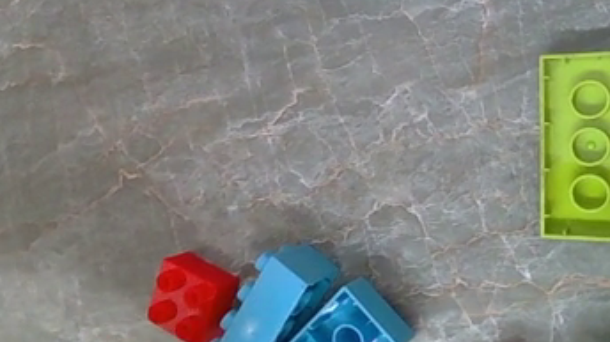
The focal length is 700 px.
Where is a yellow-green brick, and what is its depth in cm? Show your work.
Pixel: (589, 89)
Opposite edges: (590, 54), (590, 240)
Apparent size = 240 - 54 = 186 px
Real size ≈ 6.3 cm
Depth = focal length · real size / apparent size = 700 · 6.3 / 186 = 23.7 cm
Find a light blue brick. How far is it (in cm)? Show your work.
Pixel: (298, 275)
Opposite edges: (240, 301), (290, 335)
Apparent size = √((290 - 240)² + (335 - 301)²) = 60 px
Real size ≈ 2.5 cm
Depth = focal length · real size / apparent size = 700 · 2.5 / 60 = 29.2 cm
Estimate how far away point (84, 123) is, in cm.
36.1
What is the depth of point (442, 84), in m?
0.270
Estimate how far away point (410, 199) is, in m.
0.278
